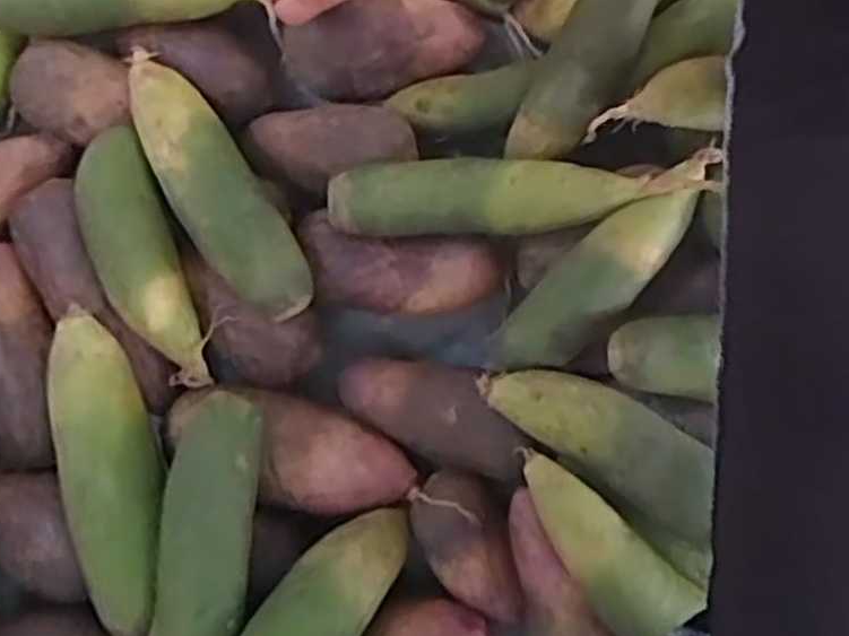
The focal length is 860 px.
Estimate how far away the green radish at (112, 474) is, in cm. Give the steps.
Endpoints: (81, 308), (133, 635)
Physical size ≈ 21.4 cm
Size in the image = √((133 − 81)² + (635 − 308)²) = 331 px
Distance = focal length × physical size ÷ size in the image = 860 × 21.4 ÷ 331 = 55.6 cm
